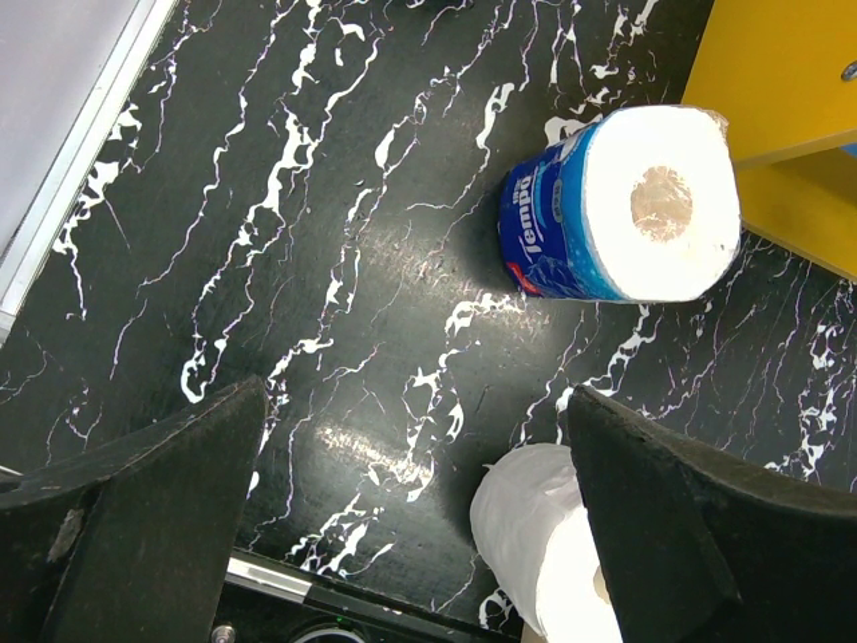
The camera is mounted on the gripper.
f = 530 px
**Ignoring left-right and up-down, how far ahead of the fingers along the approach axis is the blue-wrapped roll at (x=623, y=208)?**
I'd say 5.6 inches.

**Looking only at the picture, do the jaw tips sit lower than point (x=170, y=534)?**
No.

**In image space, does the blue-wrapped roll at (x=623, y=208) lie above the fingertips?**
Yes.

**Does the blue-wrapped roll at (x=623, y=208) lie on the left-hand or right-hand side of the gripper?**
Right.

